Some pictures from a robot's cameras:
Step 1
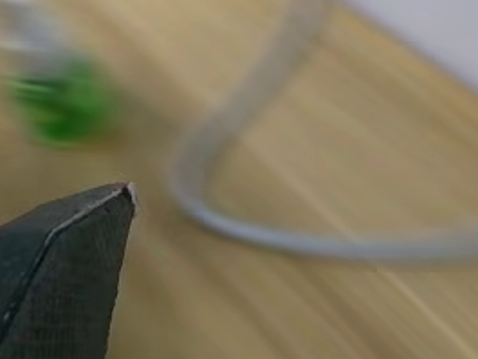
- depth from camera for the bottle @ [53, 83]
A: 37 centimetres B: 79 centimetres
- A
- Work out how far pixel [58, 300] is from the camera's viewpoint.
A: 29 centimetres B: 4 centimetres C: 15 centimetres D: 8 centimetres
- D
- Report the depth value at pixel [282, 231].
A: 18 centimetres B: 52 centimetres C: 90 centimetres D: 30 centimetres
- D
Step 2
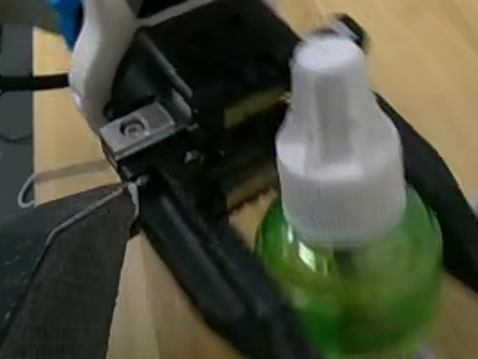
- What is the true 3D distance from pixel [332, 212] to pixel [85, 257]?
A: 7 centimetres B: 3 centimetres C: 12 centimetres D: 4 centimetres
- A
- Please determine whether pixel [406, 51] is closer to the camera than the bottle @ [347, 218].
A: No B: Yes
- A
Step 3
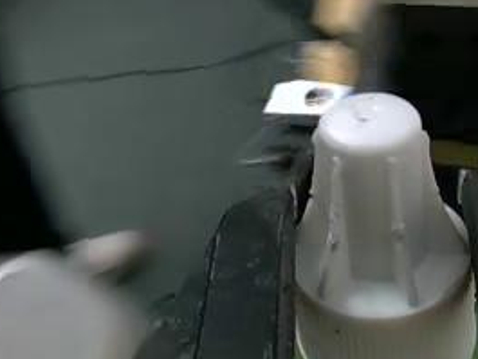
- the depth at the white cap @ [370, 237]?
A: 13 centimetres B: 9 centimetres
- B
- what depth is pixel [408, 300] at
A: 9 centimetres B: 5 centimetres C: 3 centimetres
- A
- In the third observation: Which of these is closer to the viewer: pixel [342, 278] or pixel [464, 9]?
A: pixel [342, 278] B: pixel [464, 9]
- A
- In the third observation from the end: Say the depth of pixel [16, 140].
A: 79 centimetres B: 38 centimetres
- B
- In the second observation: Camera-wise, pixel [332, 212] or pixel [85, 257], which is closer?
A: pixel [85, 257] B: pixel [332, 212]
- A
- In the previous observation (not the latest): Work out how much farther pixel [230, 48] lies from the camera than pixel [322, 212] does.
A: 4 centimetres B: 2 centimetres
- A
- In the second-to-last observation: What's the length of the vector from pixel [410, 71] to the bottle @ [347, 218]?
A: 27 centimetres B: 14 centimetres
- A
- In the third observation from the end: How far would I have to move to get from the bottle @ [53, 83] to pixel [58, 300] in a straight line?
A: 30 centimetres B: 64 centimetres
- A
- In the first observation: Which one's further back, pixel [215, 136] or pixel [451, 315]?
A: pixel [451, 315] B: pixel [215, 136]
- B
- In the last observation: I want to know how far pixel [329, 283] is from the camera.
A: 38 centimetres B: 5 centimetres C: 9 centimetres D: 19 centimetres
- C
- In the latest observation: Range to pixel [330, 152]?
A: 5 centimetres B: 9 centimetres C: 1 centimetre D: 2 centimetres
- B
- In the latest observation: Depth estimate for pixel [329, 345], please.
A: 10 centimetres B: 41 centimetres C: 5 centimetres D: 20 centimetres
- A
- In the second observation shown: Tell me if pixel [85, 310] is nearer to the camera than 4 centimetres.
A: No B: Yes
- A
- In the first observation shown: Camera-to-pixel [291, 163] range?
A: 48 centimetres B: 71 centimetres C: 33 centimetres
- C
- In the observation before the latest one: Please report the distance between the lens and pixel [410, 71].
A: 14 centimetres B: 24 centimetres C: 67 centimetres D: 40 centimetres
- D
